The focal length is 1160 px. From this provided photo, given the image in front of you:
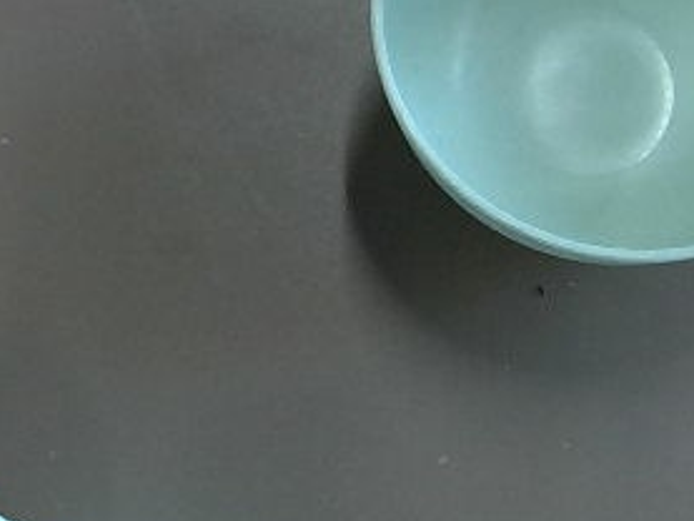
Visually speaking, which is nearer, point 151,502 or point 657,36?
point 151,502

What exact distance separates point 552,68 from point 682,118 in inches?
1.61

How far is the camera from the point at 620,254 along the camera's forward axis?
0.956ft

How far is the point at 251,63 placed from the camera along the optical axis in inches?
14.36

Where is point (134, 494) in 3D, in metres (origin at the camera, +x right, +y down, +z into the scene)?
(-0.062, 0.068, 0.333)

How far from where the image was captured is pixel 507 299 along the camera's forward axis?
34.8 centimetres

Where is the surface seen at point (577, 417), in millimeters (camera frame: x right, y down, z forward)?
(67, 46, 340)

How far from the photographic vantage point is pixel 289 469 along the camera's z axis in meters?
0.34

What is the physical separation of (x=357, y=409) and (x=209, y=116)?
10.2 centimetres

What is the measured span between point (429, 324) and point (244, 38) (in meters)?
0.11

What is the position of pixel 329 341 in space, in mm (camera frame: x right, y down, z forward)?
(-5, 24, 344)

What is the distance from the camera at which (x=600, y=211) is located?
1.105ft

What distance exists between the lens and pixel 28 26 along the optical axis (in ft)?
1.20

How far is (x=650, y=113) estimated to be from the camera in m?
0.35

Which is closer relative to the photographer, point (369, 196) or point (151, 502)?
point (151, 502)

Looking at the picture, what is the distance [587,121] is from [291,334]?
0.358 feet

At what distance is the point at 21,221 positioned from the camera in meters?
0.35

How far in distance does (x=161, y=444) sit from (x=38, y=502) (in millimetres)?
39

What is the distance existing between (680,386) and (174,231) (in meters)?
0.16

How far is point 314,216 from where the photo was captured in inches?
13.92
